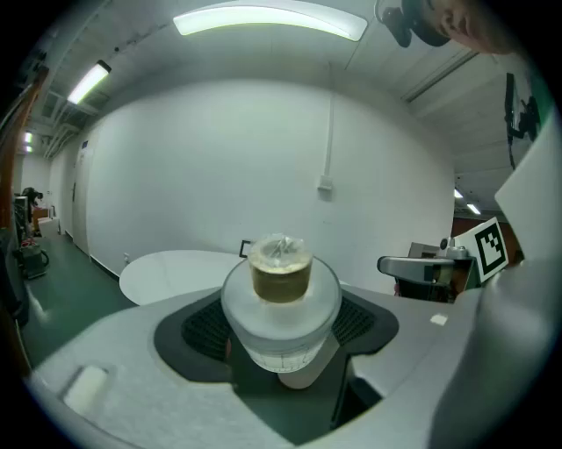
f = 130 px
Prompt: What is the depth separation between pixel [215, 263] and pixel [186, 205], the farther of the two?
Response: 5.2in

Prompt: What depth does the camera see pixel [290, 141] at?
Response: 32.9in

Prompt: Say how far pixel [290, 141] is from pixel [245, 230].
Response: 27.2in

